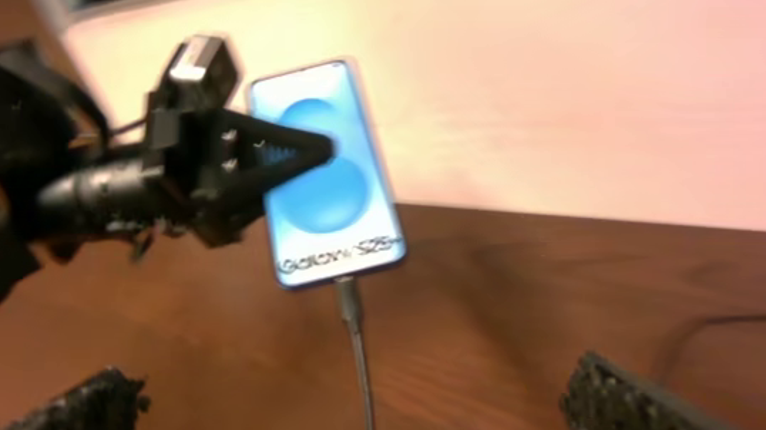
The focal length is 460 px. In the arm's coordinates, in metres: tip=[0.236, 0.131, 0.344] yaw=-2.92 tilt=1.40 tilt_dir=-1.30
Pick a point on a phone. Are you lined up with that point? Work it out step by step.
Phone: at (336, 238)
Spot straight below the gripper: below the picture
Gap right in the picture ≈ -0.019 m
Gap up in the picture ≈ 0.158 m
Picture right, in the arm's axes = (cos(yaw), sin(yaw)) = (cos(-2.92), sin(-2.92)) = (-0.976, -0.220)
Picture up, in the arm's axes = (-sin(yaw), cos(yaw)) = (0.220, -0.976)
Move = gap right × picture right + gap up × picture up = -0.019 × (-0.976, -0.220) + 0.158 × (0.220, -0.976) = (0.053, -0.150) m
New position = tip + move = (0.236, 0.131) + (0.053, -0.150) = (0.289, -0.019) m
Length of the move = √(0.053² + (-0.150)²) = 0.159 m
Lined up (within 0.02 m)? 0.159 ≥ 0.02, so no
